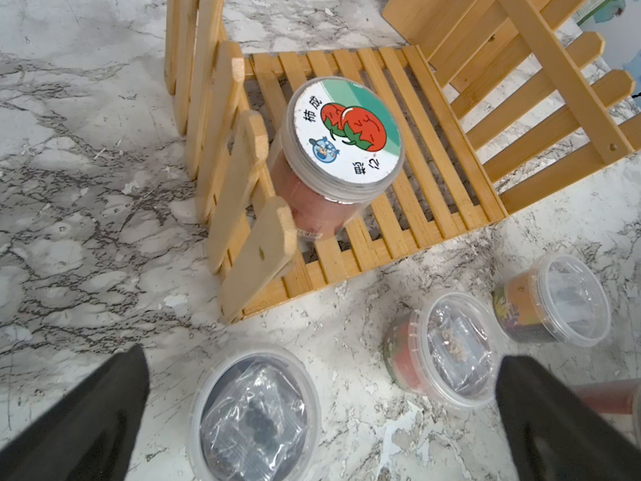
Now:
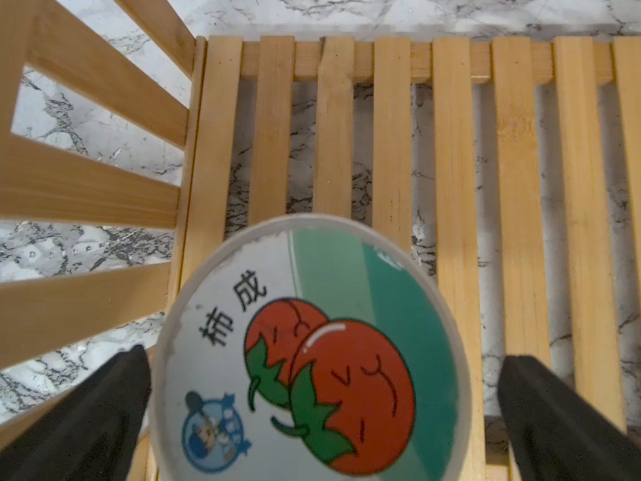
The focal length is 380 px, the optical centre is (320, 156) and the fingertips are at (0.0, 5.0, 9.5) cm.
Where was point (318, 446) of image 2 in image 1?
[361, 145]
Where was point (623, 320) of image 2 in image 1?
[427, 160]
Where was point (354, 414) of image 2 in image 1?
[367, 134]
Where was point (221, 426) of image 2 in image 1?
[326, 147]
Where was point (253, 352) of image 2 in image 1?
[326, 122]
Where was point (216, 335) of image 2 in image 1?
[310, 118]
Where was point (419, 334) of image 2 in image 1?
[377, 108]
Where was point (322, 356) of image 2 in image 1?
[349, 118]
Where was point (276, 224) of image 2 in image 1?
[313, 80]
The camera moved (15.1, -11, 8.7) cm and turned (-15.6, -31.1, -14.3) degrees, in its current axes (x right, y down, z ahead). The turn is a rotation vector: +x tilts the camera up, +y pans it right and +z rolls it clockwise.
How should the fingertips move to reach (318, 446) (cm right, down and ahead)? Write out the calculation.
In image 1: (361, 145)
Lens distortion: small
With the camera's turn undone = (361, 145) rotated by (15.6, 31.1, 14.3) degrees = (635, 65)
Shift in y = 65 − 446 = -381 px
Pixels from centre = 65 − 156 = -91 px
Depth = (focal length × move down − pixels from centre × move ahead) ÷ shift = (380 × (-11) − (-91) × 8.7) ÷ (-381) = (-4180 − (-791.7)) ÷ (-381) = -3388.3 ÷ (-381) = 8.9 cm
Right of the camera ≈ -0.1 cm
Down from the camera ≈ 6.4 cm
From the fingertips = (right, down, depth) − fingertips = (-0.1, 6.4, 8.9) − (0.0, 5.0, 9.5) = (-0.1, 1.4, -0.6) cm
If I closed now, would that point be between the fingertips? yes
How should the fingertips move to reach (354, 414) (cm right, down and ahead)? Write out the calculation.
In image 1: (367, 134)
Lens distortion: small
With the camera's turn undone = (367, 134) rotated by (15.6, 31.1, 14.3) degrees = (651, 52)
Shift in y = 52 − 414 = -362 px
Pixels from centre = 52 − 156 = -104 px
Depth = (focal length × move down − pixels from centre × move ahead) ÷ shift = (380 × (-11) − (-104) × 8.7) ÷ (-362) = (-4180 − (-904.8)) ÷ (-362) = -3275.2 ÷ (-362) = 9.0 cm
Right of the camera ≈ 0.8 cm
Down from the camera ≈ 5.8 cm
From the fingertips = (right, down, depth) − fingertips = (0.8, 5.8, 9.0) − (0.0, 5.0, 9.5) = (0.8, 0.8, -0.5) cm
If I closed now, would that point be between the fingertips? yes
